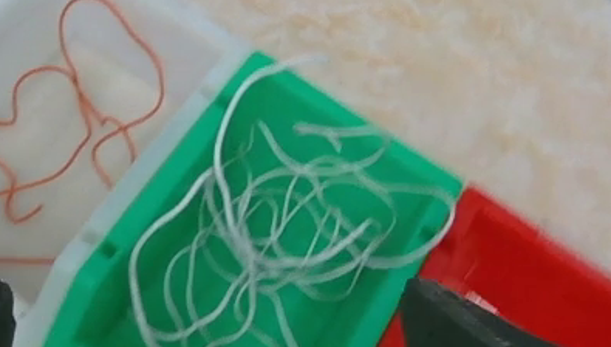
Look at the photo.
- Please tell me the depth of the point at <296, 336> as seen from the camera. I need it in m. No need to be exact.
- ~0.35m
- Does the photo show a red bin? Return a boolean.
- True
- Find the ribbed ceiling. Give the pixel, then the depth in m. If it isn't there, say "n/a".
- n/a
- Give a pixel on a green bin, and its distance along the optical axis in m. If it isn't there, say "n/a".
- <206, 287>, 0.35m
